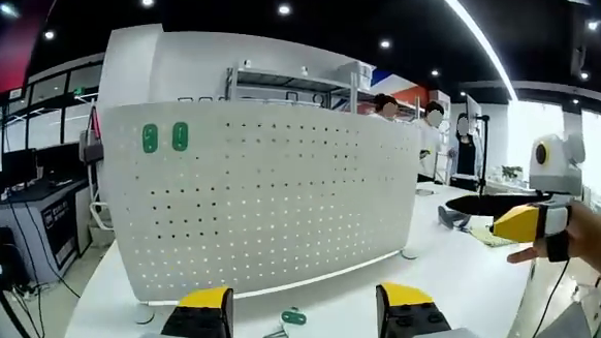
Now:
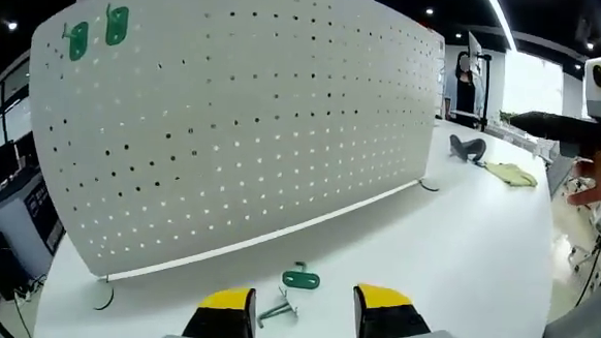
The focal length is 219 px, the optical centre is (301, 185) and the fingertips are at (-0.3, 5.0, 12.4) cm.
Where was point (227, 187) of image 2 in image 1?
[237, 246]
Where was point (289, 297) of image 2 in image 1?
[285, 328]
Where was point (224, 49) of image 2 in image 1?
[238, 150]
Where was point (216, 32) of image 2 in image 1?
[232, 138]
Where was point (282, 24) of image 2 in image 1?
[278, 131]
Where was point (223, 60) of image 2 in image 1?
[237, 157]
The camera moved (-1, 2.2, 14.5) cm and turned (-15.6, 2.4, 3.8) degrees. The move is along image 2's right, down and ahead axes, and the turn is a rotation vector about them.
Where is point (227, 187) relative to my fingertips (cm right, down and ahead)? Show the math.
In image 1: (237, 246)
Lens distortion: small
With the camera's turn undone = (237, 246) rotated by (15.6, -2.4, -3.8) degrees = (232, 190)
Parallax in x = 232 − 227 = 5 px, too small to triangulate
Depth ≈ 25.9 cm
Right of the camera ≈ -9.1 cm
Down from the camera ≈ 0.2 cm
From the fingertips = (right, down, depth) − fingertips = (-9.1, 0.2, 25.9) − (-0.3, 5.0, 12.4) = (-8.8, -4.8, 13.5) cm
Between the fingers? no
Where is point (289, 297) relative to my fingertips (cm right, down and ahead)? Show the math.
In image 1: (285, 328)
Lens distortion: too large to triangulate
Depth ≈ 23.1 cm
Right of the camera ≈ -1.4 cm
Down from the camera ≈ 13.0 cm
From the fingertips = (right, down, depth) − fingertips = (-1.4, 13.0, 23.1) − (-0.3, 5.0, 12.4) = (-1.1, 8.0, 10.7) cm
Between the fingers? no
